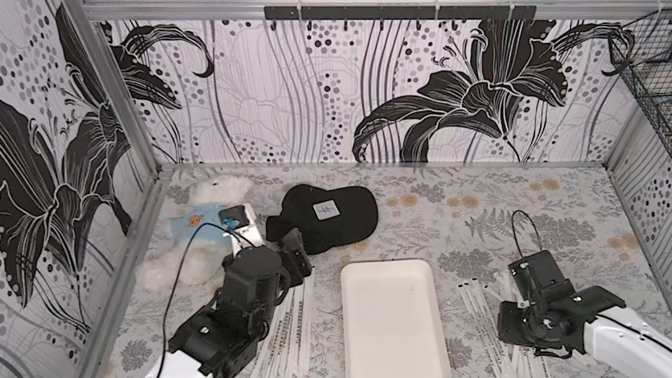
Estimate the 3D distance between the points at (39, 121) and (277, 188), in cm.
51.0
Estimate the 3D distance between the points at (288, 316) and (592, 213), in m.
0.746
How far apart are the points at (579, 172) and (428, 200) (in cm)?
40.1
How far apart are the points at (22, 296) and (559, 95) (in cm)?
115.9
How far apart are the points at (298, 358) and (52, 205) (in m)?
0.532
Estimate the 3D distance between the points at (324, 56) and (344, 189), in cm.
32.4
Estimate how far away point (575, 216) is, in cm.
113.6
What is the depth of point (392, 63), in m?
1.065
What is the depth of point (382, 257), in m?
1.067
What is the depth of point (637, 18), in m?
0.952
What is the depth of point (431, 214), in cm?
114.1
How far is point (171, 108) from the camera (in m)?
1.139
